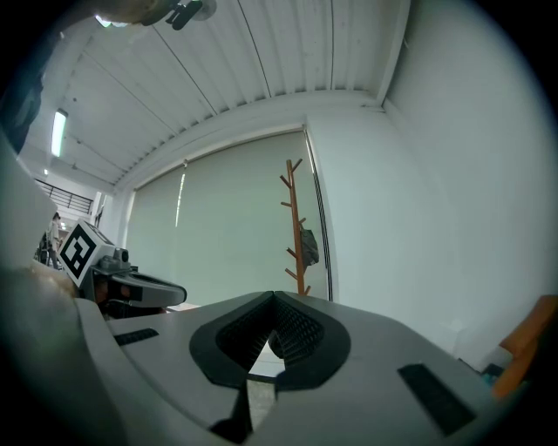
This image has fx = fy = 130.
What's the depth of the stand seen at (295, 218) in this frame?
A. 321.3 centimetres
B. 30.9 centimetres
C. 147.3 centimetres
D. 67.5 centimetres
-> D. 67.5 centimetres
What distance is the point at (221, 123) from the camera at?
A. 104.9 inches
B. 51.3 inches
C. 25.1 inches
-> B. 51.3 inches
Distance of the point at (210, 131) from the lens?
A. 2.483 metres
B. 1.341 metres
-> B. 1.341 metres
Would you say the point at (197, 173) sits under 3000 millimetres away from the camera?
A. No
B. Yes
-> B. Yes
